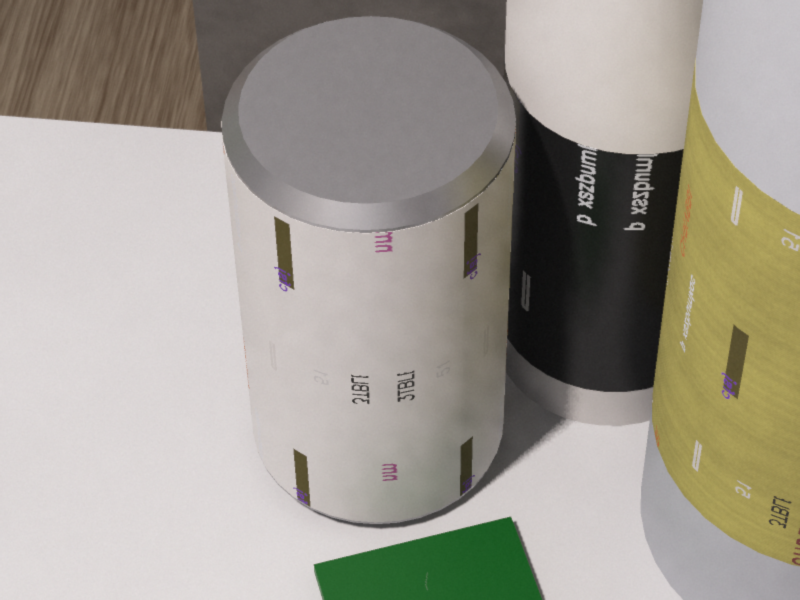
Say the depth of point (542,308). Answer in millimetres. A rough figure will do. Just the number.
566
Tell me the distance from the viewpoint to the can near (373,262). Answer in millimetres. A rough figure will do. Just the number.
489
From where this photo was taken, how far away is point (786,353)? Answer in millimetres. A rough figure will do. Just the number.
464
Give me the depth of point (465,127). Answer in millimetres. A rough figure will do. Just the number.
494
